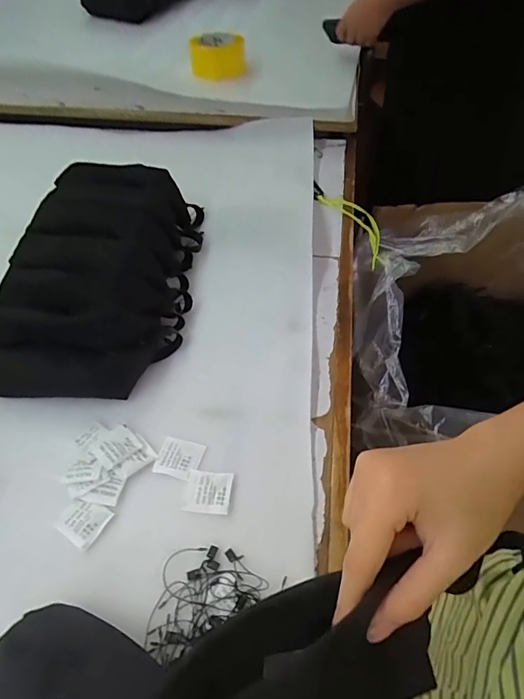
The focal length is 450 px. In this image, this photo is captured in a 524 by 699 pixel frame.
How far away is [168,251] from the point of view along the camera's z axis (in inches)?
23.47

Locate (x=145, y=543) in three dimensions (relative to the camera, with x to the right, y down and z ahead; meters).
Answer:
(-0.104, 0.173, 0.402)

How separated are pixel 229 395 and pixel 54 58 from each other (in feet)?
3.740

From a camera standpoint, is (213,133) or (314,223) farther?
(213,133)

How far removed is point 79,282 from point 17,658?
1.142 feet

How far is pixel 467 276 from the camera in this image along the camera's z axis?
1064mm

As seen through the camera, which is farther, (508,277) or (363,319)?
(508,277)

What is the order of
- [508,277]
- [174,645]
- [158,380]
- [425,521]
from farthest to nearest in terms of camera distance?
[508,277] > [158,380] > [174,645] > [425,521]

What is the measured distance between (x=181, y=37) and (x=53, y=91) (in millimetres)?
426

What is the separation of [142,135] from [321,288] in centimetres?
50.5

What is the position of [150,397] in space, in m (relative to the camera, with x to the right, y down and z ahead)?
(-0.122, 0.052, 0.493)

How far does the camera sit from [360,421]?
2.248ft

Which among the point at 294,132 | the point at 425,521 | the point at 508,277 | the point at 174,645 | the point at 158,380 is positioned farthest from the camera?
the point at 508,277

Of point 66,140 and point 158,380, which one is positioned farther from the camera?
point 66,140

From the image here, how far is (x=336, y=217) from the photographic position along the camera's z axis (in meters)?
0.707

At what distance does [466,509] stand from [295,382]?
294mm

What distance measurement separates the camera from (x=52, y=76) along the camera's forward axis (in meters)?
0.863

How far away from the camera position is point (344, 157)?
802 mm

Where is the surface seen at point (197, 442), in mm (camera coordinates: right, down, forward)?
(-66, 95, 459)

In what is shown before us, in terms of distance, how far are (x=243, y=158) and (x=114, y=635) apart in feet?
2.484

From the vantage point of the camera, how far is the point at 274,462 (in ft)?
1.474

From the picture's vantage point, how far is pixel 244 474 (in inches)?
17.35

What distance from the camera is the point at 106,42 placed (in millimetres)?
1103
